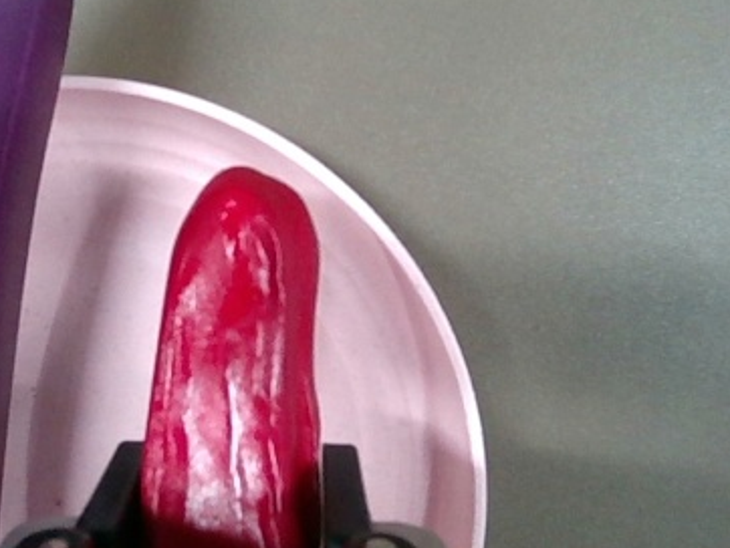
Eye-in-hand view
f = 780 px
Which is further into the scene, the point at <255, 345> or the point at <432, 210>? Answer in a sentence.
As for the point at <255, 345> and the point at <432, 210>, the farther away is the point at <432, 210>.

Which is further into the scene, the red chili pepper seen at <232, 397> or the point at <65, 166>? Answer in a sentence.
As for the red chili pepper seen at <232, 397> and the point at <65, 166>, the farther away is the point at <65, 166>.

Which is further into the scene, the point at <394, 397> or the point at <204, 470>? Answer in a sentence.
As for the point at <394, 397> and the point at <204, 470>, the farther away is the point at <394, 397>.

What's the distance to the point at <575, 297> from the camera position? Measure in m. Answer in a sentence.
The point at <575, 297> appears at a camera distance of 0.215 m.

Checking: how far is the red chili pepper seen at <232, 397> from the point at <575, 297>? Measure in m. Answer in a sentence.
The red chili pepper seen at <232, 397> and the point at <575, 297> are 0.113 m apart.

Can you tell how far the point at <23, 438> is from the camera? Measure in m. Answer in a sentence.
The camera sees the point at <23, 438> at a depth of 0.204 m.

Roughly how far is the point at <394, 397> from the point at <204, 470> in the actual scene? Measure in m. Answer in a sentence.
The vector from the point at <394, 397> to the point at <204, 470> has a length of 0.074 m.

